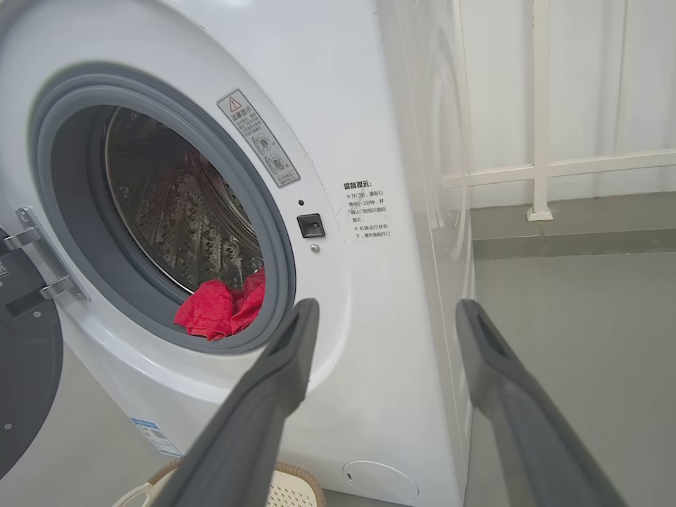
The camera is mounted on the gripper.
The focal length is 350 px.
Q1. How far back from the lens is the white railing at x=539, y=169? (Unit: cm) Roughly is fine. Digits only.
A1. 87

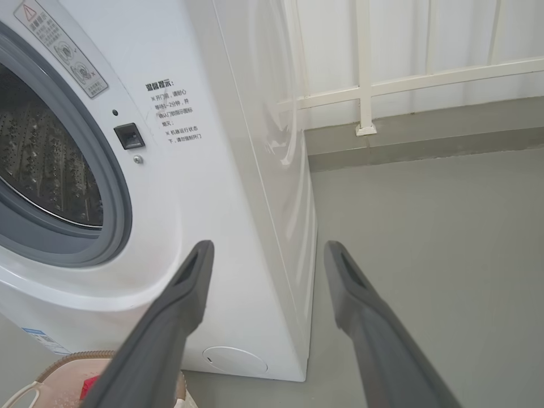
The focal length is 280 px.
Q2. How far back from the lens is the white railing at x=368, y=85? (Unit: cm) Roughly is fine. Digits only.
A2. 87

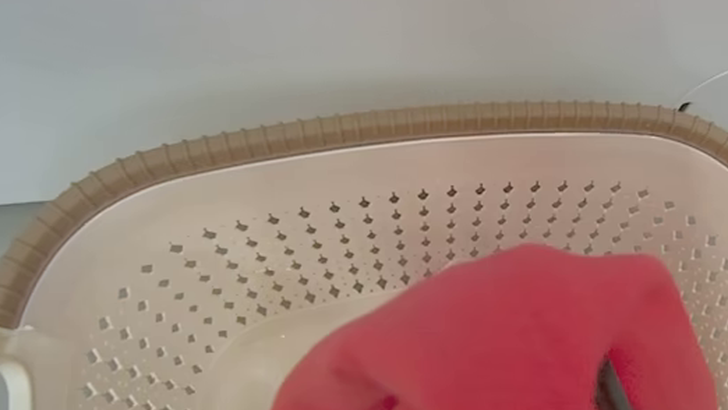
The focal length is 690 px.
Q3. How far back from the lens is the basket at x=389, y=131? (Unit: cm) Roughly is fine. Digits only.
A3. 26

